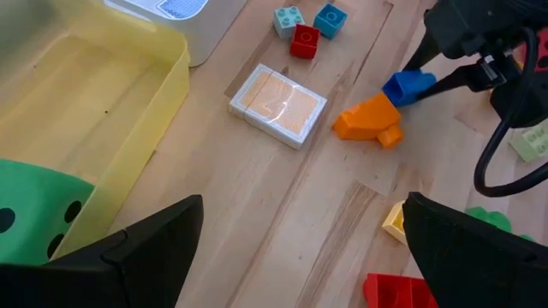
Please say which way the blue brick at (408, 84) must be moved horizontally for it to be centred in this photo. Left.
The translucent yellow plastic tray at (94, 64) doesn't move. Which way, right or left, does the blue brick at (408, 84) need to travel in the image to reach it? Left.
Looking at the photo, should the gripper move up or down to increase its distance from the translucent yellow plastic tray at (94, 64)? Down.
